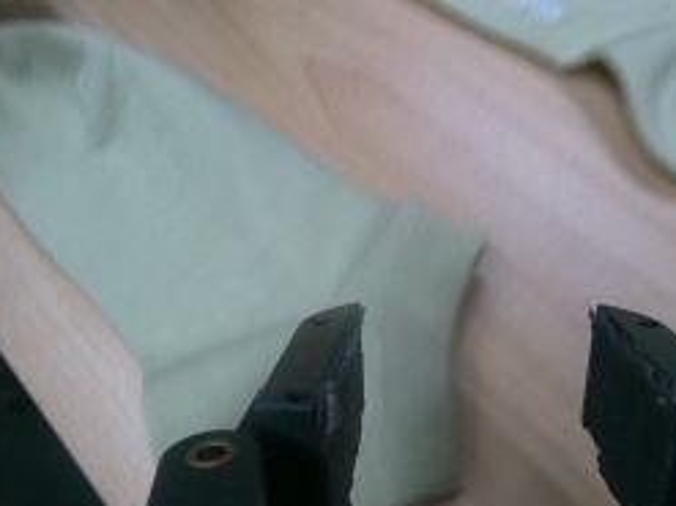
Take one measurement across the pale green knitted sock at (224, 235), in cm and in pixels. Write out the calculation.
Physical size ≈ 7.9 cm
Opposite edges: (145, 380), (279, 138)
Apparent size = √((279 − 145)² + (380 − 138)²) = 277 px
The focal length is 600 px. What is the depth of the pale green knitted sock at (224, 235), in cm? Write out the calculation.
Distance = focal length × physical size ÷ apparent size = 600 × 7.9 ÷ 277 = 17.1 cm
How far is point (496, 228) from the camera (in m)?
0.161
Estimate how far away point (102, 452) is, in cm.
15.6
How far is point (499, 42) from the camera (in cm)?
18.0
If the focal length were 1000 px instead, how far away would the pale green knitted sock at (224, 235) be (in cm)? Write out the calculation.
Distance = focal length × physical size ÷ apparent size = 1000 × 7.9 ÷ 277 = 28.5 cm
